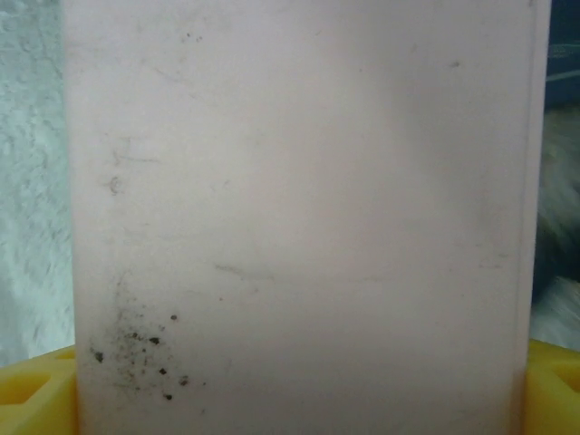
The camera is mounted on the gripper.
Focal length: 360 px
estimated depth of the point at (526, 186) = 0.062 meters
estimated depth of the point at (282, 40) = 0.060 meters
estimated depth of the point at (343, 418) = 0.063 meters
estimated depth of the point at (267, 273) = 0.062 meters
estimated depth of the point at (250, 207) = 0.062 meters
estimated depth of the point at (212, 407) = 0.064 meters
